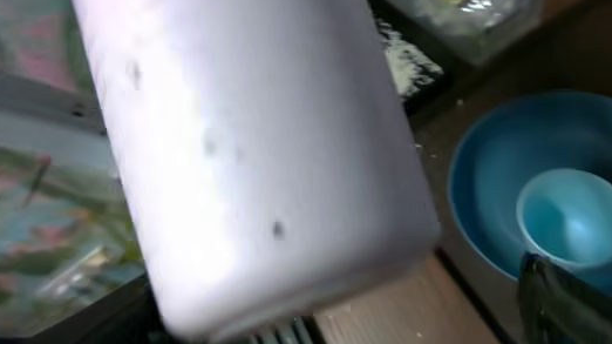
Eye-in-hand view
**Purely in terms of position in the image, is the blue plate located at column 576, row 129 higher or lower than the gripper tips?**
higher

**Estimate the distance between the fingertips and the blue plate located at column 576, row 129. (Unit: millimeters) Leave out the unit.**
382

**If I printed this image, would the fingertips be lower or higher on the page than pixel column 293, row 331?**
higher

